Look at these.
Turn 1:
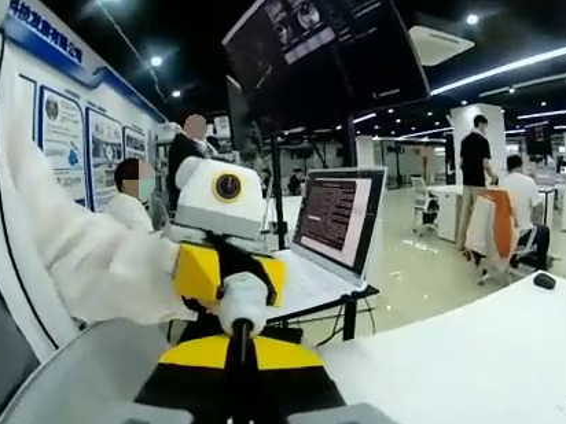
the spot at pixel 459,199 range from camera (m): 3.42
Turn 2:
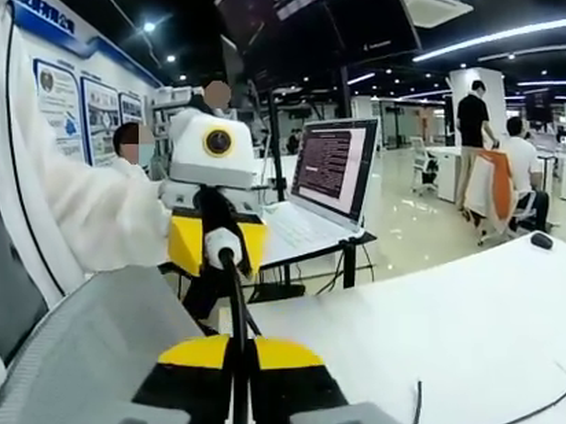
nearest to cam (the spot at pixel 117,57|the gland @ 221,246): gland @ 221,246
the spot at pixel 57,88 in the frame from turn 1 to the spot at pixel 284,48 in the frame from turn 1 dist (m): 2.11
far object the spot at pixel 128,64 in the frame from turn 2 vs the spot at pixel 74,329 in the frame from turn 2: spot at pixel 128,64 in the frame from turn 2
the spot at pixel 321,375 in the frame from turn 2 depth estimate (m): 0.08
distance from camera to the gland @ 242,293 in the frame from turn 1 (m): 0.12
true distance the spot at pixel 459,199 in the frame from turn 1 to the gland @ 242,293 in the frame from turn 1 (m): 4.11
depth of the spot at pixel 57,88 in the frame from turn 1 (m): 1.60
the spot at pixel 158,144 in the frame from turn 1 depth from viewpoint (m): 4.10
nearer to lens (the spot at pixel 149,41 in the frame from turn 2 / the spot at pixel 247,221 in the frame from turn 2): spot at pixel 247,221 in the frame from turn 2
